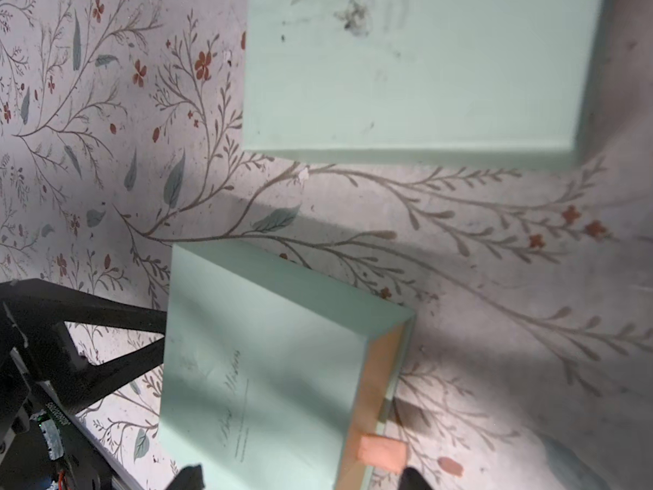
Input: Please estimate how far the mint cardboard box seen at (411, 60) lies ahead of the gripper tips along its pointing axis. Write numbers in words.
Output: three centimetres
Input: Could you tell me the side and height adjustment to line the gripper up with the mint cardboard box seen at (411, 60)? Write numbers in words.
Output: right: two centimetres and up: nine centimetres
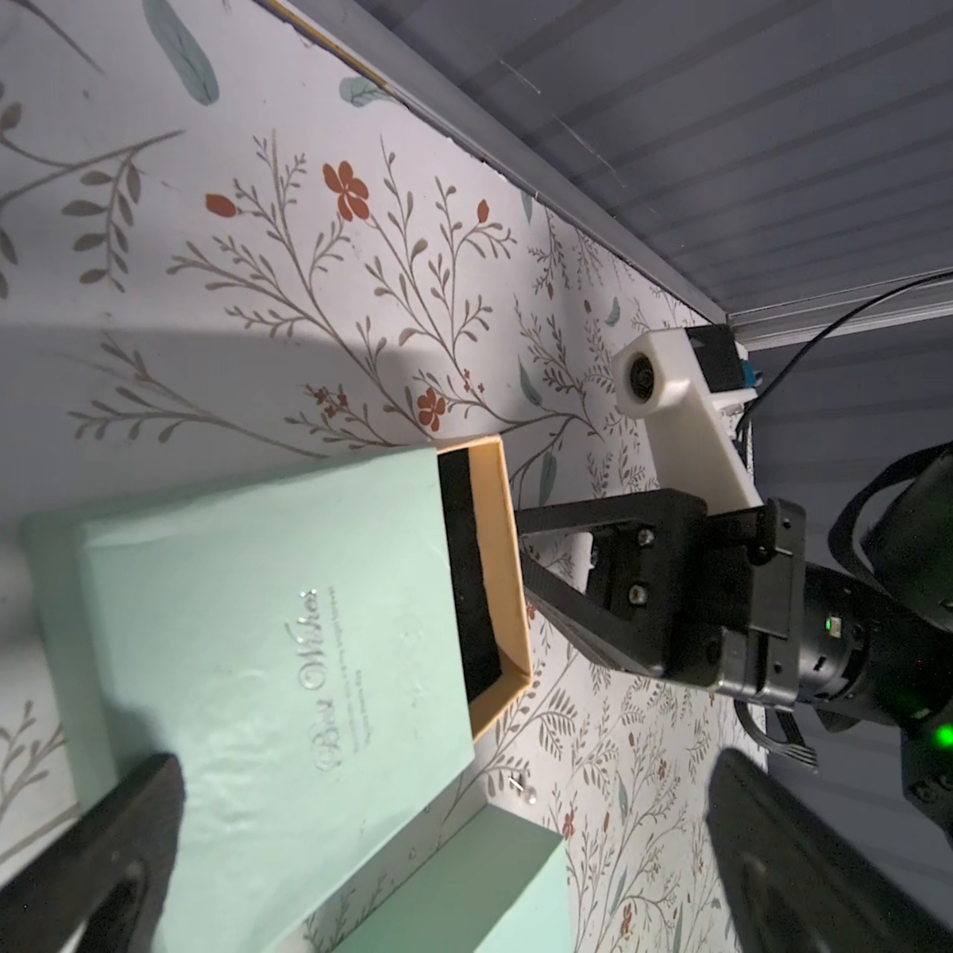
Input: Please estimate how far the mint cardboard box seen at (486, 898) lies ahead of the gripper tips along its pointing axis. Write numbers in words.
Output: four centimetres
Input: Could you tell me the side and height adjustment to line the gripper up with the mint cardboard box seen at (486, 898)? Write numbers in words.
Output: right: two centimetres and down: eleven centimetres
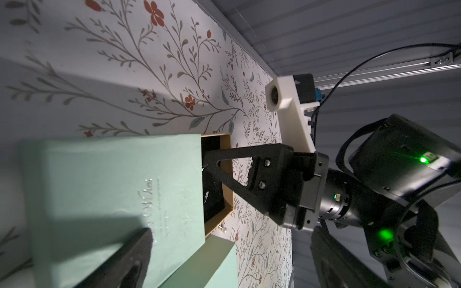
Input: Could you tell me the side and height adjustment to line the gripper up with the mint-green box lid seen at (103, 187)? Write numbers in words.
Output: left: six centimetres and up: four centimetres
